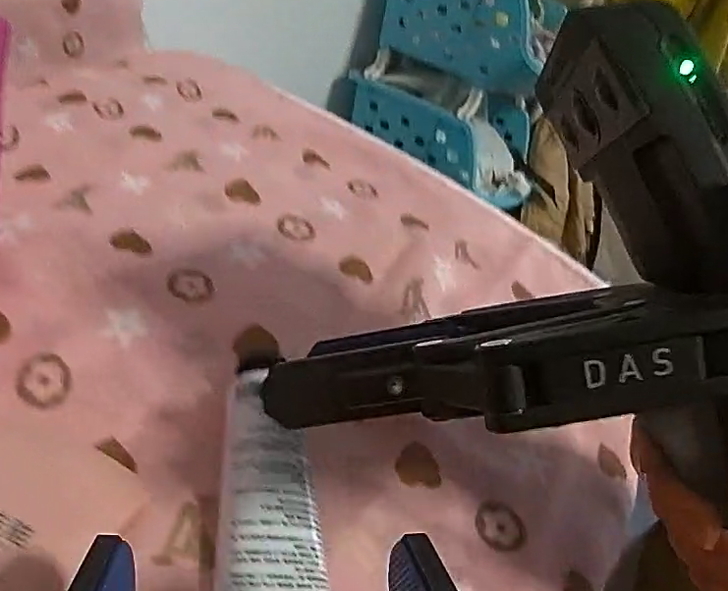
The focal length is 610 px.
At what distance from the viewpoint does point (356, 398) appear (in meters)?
0.148

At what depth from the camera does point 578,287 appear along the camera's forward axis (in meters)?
0.355

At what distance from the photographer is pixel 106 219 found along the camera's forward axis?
250mm

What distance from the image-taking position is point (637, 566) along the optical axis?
0.197 metres

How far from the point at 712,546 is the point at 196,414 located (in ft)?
0.512

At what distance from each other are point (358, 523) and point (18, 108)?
306mm

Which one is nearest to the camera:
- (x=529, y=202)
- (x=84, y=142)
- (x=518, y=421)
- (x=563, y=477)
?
(x=518, y=421)

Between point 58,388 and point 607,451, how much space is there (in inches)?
8.70

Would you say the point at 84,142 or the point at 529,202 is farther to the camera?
the point at 529,202

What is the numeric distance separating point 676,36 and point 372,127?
0.782 metres

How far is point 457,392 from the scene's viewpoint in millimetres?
132

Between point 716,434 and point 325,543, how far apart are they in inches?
4.39

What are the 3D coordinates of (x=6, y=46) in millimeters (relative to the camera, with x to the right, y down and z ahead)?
(-102, -80, 149)

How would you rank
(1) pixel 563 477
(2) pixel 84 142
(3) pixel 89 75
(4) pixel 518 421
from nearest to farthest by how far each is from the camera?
(4) pixel 518 421
(1) pixel 563 477
(2) pixel 84 142
(3) pixel 89 75

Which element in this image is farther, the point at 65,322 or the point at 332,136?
the point at 332,136

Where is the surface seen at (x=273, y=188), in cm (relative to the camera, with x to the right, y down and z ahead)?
(-4.7, -5.7, 31.9)

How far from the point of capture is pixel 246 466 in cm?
16.6

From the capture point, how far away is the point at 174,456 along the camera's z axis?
168 millimetres

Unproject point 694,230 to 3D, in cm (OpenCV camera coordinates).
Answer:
(7.6, -1.7, 12.4)

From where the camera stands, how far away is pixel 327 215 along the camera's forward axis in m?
0.314

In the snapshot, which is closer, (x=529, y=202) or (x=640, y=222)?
(x=640, y=222)

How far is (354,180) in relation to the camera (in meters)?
0.361

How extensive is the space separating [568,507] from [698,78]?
0.160 meters
